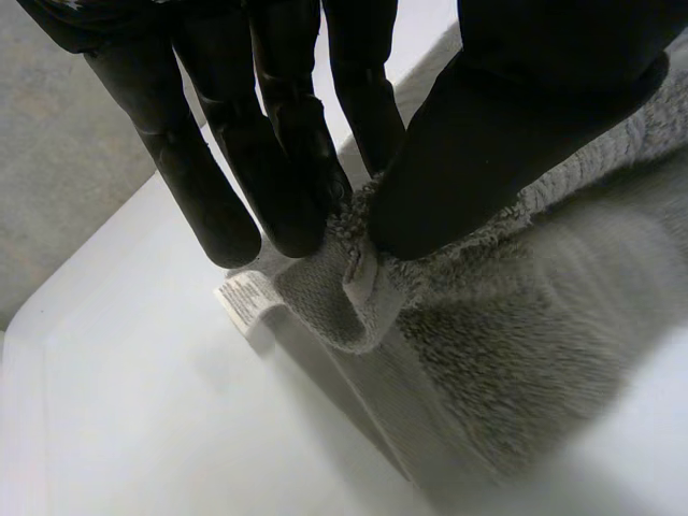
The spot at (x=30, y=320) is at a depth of 53 cm.
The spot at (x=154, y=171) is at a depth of 60 cm.
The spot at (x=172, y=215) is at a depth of 52 cm.
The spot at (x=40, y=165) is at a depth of 53 cm.
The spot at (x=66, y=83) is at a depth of 51 cm.
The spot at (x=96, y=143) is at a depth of 55 cm.
